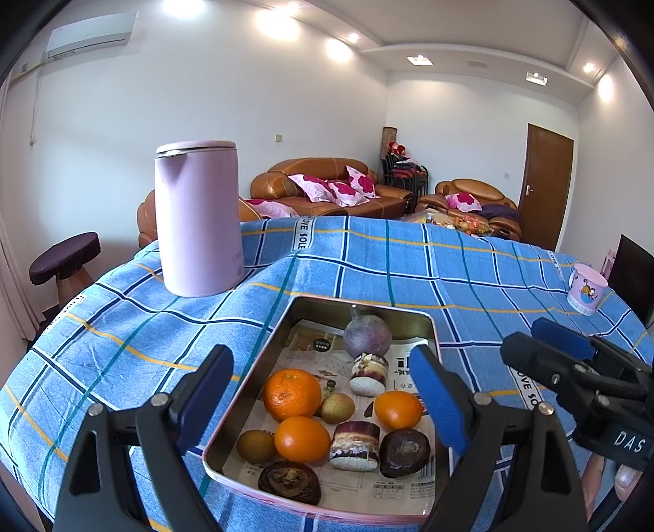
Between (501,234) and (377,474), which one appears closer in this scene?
(377,474)

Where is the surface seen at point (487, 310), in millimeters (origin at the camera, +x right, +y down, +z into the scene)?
(260, 47, 323)

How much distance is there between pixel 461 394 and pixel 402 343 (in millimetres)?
200

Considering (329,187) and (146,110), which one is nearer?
(146,110)

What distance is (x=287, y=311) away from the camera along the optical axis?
0.242 metres

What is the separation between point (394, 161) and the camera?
3627 millimetres

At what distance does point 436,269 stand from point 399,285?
8.9 centimetres

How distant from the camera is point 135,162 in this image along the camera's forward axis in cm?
143.3

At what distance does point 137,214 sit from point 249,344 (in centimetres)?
207.3

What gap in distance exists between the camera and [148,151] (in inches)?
58.53

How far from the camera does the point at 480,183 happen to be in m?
3.104

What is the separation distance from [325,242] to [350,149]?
3.536 meters

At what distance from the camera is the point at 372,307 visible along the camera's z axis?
9.96 inches

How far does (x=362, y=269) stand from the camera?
0.399 m

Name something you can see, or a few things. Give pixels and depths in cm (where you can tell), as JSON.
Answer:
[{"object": "lilac kettle", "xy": [198, 218], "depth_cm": 29.0}, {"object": "tablecloth", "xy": [122, 327], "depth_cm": 23.5}, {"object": "tin", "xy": [245, 393], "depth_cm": 16.8}, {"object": "pink mug", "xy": [587, 293]}, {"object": "dull purple round fruit", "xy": [366, 335], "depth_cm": 22.5}]

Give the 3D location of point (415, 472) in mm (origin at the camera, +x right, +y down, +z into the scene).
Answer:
(66, 132, 125)

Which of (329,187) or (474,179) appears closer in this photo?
(329,187)

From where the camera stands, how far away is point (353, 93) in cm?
297.3
